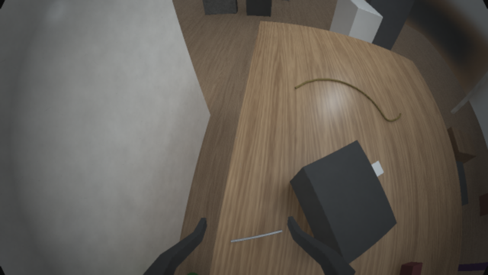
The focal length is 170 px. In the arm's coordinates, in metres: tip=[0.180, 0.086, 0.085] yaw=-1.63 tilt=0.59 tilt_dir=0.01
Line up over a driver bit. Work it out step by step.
Driver bit: pixel (256, 236)
Where the gripper would land: (249, 221)
Gap right in the picture ≈ 0.009 m
Gap up in the picture ≈ -0.023 m
Picture right, in the arm's axes = (cos(yaw), sin(yaw)) = (cos(-1.63), sin(-1.63)) = (-0.059, -0.998)
Picture up, in the arm's axes = (-sin(yaw), cos(yaw)) = (0.998, -0.059)
Move = gap right × picture right + gap up × picture up = 0.009 × (-0.059, -0.998) + (-0.023) × (0.998, -0.059) = (-0.023, -0.008) m
Goal = tip + move = (0.180, 0.086) + (-0.023, -0.008) = (0.157, 0.078) m
Distance to move = √((-0.023)² + (-0.008)²) = 0.024 m
Already lined up (within 0.02 m)? 0.024 ≥ 0.02, so no
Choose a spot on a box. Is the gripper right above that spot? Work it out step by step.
Box: pixel (344, 202)
Where the gripper would land: (249, 221)
Gap right in the picture ≈ 0.115 m
Gap up in the picture ≈ 0.012 m
Picture right, in the arm's axes = (cos(yaw), sin(yaw)) = (cos(-1.63), sin(-1.63)) = (-0.059, -0.998)
Picture up, in the arm's axes = (-sin(yaw), cos(yaw)) = (0.998, -0.059)
Move = gap right × picture right + gap up × picture up = 0.115 × (-0.059, -0.998) + 0.012 × (0.998, -0.059) = (0.005, -0.115) m
Goal = tip + move = (0.180, 0.086) + (0.005, -0.115) = (0.185, -0.029) m
Distance to move = √(0.005² + (-0.115)²) = 0.115 m
Lined up (within 0.02 m)? 0.115 ≥ 0.02, so no
